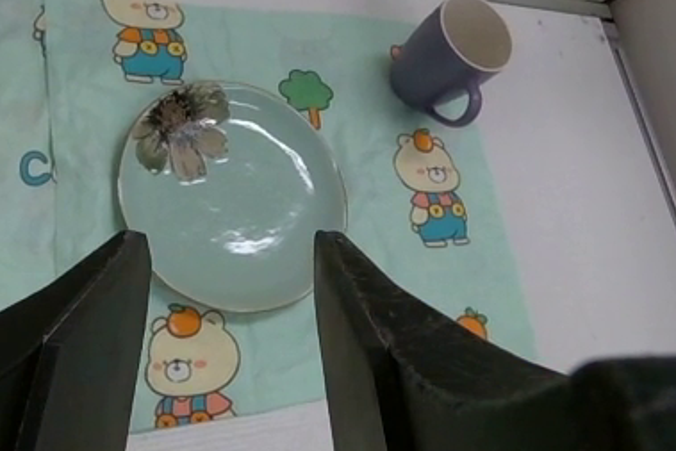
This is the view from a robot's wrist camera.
width (the mug) - 81 millimetres.
length of the mug - 117 millimetres.
the plate depth from viewpoint - 565 millimetres.
